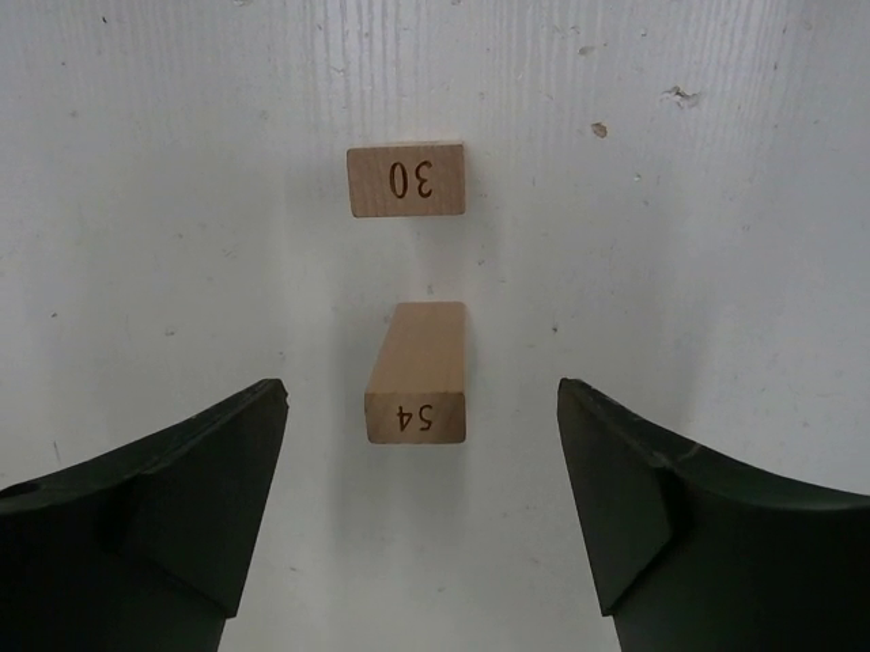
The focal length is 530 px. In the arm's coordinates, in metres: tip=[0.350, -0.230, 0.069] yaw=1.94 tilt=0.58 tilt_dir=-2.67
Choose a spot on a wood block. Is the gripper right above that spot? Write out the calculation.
Wood block: pixel (415, 393)
Spot straight below the gripper: (418, 391)
Offset right in the picture ≈ 0.001 m
Offset up in the picture ≈ 0.008 m
Picture right, in the arm's axes = (cos(yaw), sin(yaw)) = (cos(1.94), sin(1.94)) = (-0.361, 0.933)
Picture up, in the arm's axes = (-sin(yaw), cos(yaw)) = (-0.933, -0.361)
Move = offset right × picture right + offset up × picture up = 0.001 × (-0.361, 0.933) + 0.008 × (-0.933, -0.361) = (-0.008, -0.002) m
Goal = tip + move = (0.350, -0.230) + (-0.008, -0.002) = (0.342, -0.232) m
Length of the move = √((-0.008)² + (-0.002)²) = 0.008 m
Lined up (within 0.02 m)? 0.008 < 0.02, so yes
